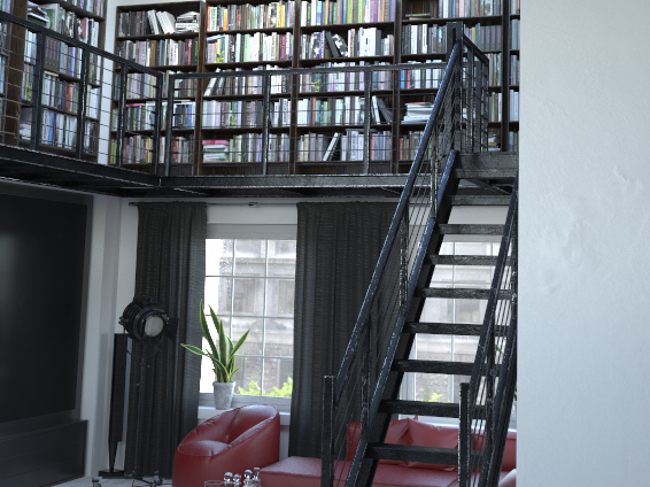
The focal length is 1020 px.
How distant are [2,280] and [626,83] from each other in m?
5.95

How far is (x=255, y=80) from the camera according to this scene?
8.70 meters

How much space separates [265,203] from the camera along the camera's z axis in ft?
28.9

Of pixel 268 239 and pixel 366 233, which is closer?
pixel 366 233

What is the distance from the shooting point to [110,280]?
365 inches

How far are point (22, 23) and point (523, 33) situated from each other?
13.4 feet

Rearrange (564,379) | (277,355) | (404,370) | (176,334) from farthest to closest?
(277,355) > (176,334) > (404,370) > (564,379)

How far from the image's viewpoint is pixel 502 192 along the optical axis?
7.80 meters

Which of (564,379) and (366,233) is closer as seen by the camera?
(564,379)

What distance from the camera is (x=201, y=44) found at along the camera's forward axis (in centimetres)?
891

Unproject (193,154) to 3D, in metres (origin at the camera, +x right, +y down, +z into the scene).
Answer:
(-1.13, -0.77, 8.84)

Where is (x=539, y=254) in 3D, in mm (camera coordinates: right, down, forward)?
(728, 37, 3444)

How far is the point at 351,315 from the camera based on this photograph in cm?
848

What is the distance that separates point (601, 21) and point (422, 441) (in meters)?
4.81

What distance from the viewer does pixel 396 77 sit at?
27.1 feet

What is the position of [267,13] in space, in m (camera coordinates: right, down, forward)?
(-0.50, -1.99, 8.68)

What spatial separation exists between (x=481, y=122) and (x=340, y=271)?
1723 millimetres

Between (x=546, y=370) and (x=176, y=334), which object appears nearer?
(x=546, y=370)

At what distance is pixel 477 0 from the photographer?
7996mm

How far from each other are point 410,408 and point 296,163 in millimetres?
4089

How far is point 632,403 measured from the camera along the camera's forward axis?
3.32 meters

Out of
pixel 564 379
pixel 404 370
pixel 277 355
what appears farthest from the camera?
pixel 277 355

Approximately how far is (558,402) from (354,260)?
5113mm
